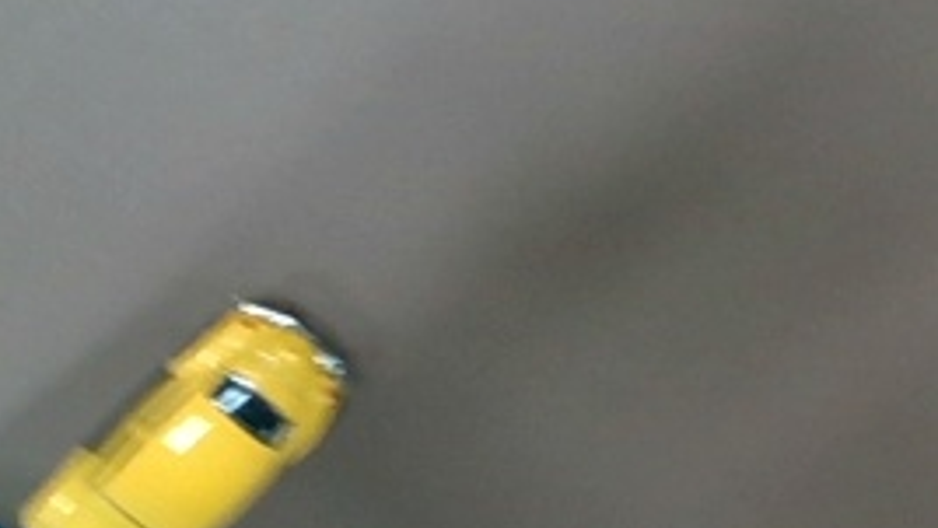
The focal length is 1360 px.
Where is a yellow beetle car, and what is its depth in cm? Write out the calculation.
Pixel: (250, 400)
Edges: (140, 402), (246, 508)
Size in the image = sqrt((246 - 140)^2 + (508 - 402)^2) = 150 px
Real size ≈ 4.6 cm
Depth = focal length * real size / size in the image = 1360 * 4.6 / 150 = 41.7 cm
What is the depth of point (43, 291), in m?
0.411
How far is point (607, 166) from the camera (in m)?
0.421
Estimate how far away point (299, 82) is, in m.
0.403
